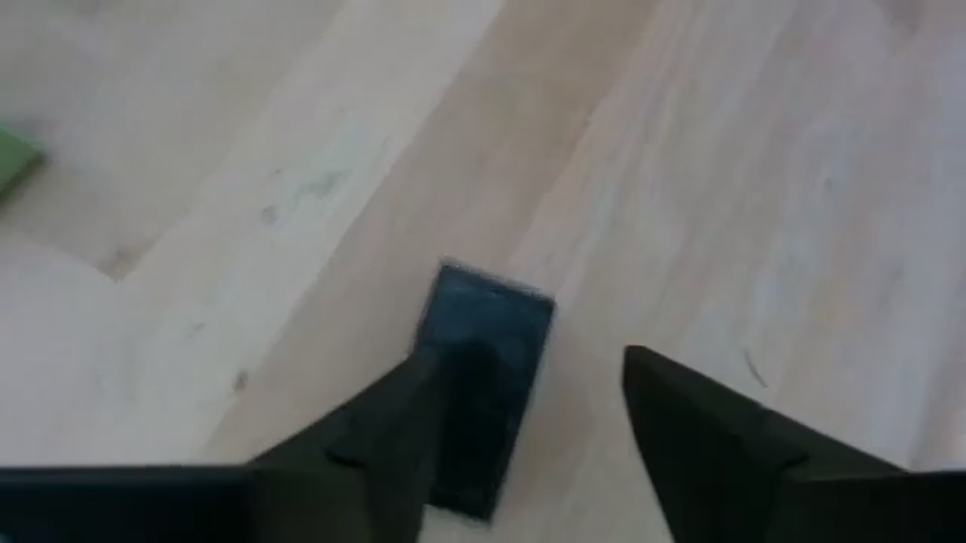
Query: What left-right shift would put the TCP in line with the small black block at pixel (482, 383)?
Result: 1.1 cm left
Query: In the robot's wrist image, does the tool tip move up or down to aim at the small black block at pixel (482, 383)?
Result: down
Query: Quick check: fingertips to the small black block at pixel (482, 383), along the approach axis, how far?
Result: 0.7 cm
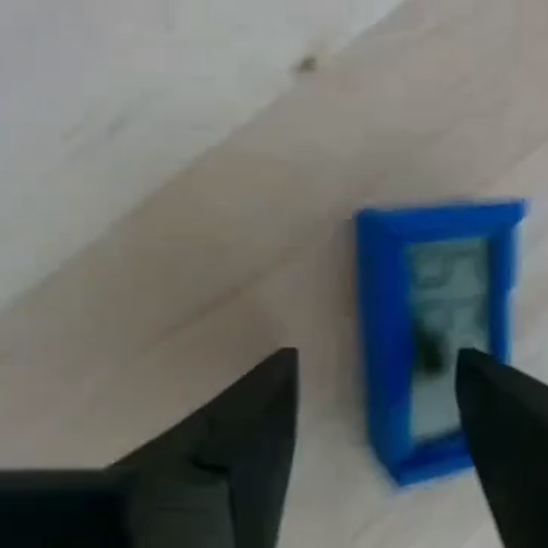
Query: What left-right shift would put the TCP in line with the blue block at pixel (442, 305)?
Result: 1.4 cm right
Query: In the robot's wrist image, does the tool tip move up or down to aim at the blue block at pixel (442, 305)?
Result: up
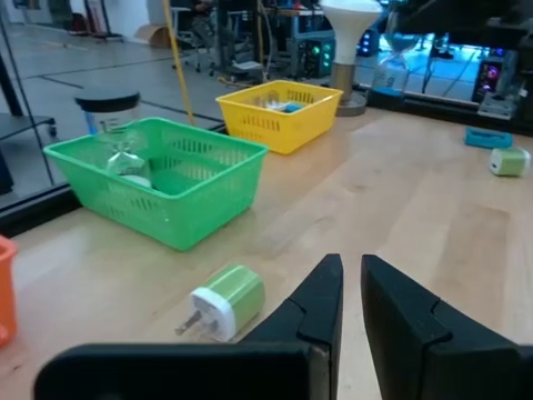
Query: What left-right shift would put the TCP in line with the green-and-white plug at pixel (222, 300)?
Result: 6.1 cm left
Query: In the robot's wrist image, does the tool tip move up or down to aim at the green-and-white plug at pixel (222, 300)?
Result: down
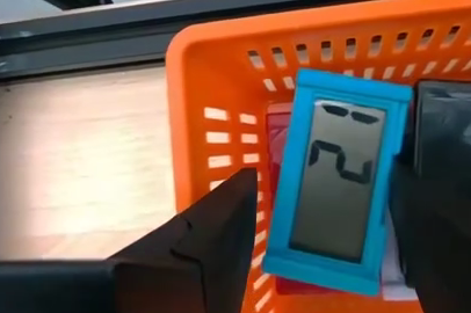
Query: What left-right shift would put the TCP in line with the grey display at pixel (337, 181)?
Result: 0.4 cm right
